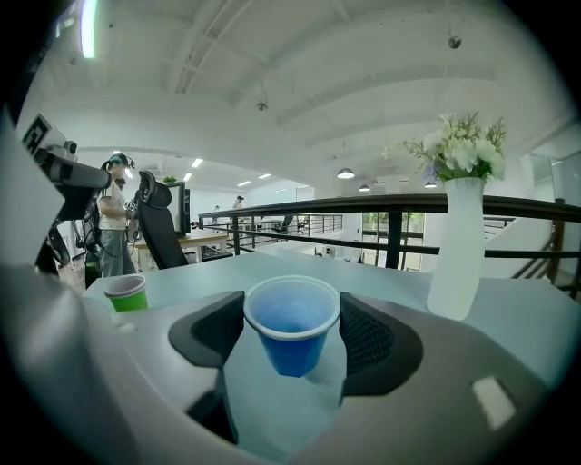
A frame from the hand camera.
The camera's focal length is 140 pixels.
### Locate a black railing and estimate the distance from the camera (meters). If it isn't there, say "N/A".
<391, 237>, 0.55 m

